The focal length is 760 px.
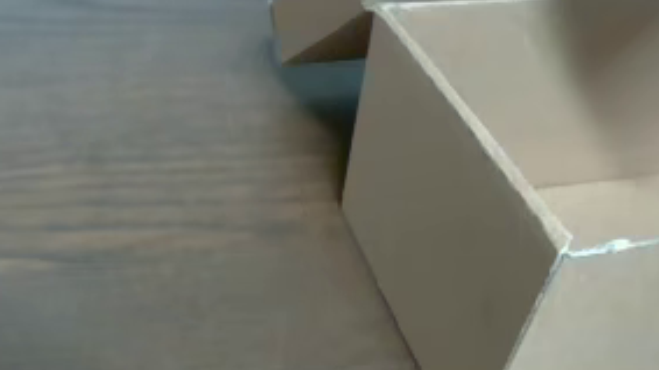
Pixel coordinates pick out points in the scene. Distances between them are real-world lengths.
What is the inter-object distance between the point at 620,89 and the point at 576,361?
179mm

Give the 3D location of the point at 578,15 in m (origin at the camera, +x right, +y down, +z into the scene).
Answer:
(0.103, -0.070, 0.342)

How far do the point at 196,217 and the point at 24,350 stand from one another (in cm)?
10.1

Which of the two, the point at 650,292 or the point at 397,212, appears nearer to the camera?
the point at 650,292

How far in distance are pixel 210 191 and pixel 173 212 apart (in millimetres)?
23

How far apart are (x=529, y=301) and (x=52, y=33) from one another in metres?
0.35

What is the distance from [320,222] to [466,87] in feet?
0.28

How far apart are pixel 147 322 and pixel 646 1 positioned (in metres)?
0.26

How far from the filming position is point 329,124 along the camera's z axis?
0.41 m

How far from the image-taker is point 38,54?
0.43m

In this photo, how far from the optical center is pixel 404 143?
0.29 meters

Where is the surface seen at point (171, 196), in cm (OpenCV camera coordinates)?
(-7.5, 0.5, 34.9)

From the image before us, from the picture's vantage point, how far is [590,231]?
36.9 centimetres

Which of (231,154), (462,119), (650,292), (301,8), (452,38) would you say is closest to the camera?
(650,292)

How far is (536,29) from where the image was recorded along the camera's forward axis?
339mm

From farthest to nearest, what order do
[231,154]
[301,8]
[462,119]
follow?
[231,154]
[301,8]
[462,119]

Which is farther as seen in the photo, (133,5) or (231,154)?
(133,5)

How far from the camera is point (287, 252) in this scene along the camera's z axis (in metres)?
0.33

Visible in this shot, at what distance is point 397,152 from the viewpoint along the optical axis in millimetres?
295

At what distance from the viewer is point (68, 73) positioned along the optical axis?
42.0 centimetres

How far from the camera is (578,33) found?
34.8 cm

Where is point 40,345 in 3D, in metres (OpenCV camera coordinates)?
(-0.109, 0.060, 0.271)
